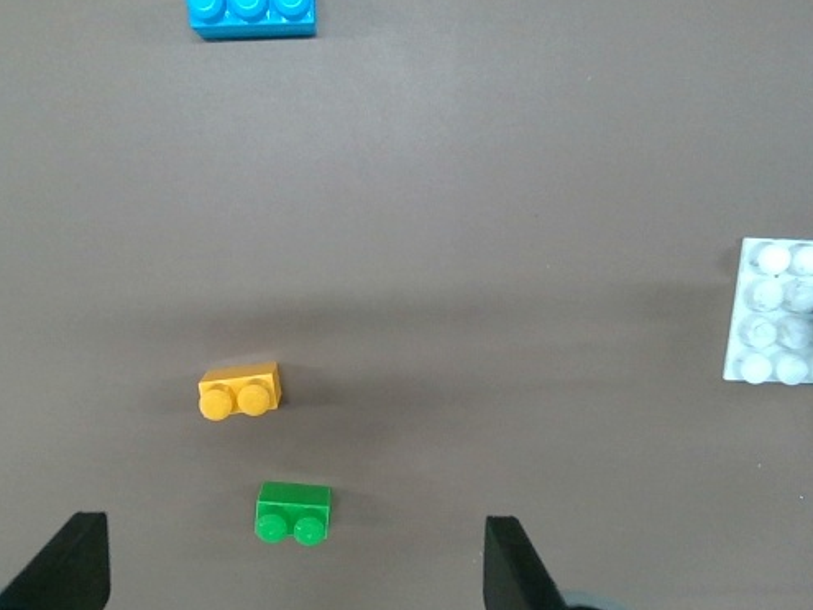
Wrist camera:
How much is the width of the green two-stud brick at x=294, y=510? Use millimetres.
Best guess: 45 millimetres.
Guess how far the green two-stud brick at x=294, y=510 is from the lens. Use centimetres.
About 54.1 centimetres.
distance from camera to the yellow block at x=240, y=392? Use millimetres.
521 millimetres, roughly.
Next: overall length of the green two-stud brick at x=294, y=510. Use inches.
Roughly 2.5 inches.
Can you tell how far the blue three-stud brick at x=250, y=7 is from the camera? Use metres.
Roughly 0.455 metres from the viewpoint.
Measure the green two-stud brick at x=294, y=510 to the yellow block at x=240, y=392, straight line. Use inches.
roughly 4.5 inches
